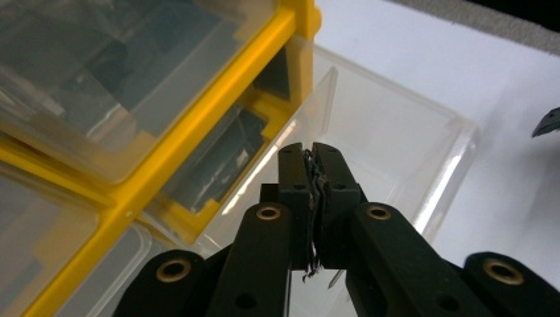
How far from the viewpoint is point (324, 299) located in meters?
0.276

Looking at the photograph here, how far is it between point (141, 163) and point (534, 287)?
0.389 ft

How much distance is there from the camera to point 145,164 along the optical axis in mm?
112

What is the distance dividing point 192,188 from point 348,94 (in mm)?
126

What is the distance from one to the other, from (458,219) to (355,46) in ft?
0.865

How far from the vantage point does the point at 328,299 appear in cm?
27.6

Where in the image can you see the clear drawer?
(388,140)

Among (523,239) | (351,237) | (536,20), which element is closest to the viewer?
(351,237)

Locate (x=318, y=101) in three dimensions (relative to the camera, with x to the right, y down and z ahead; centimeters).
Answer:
(2.2, -3.2, 15.8)

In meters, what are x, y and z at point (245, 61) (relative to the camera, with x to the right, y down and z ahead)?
(-0.016, -0.045, 0.132)

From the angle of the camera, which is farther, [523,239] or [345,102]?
[523,239]

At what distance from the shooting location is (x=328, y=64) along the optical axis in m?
0.155

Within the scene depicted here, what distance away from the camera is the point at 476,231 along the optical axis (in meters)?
0.292

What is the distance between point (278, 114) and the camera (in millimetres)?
230

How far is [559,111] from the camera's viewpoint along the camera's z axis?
24.0cm

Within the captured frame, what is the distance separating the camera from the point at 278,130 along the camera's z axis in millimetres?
226

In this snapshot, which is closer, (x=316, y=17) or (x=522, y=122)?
(x=316, y=17)

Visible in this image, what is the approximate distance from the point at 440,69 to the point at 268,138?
29.2 cm
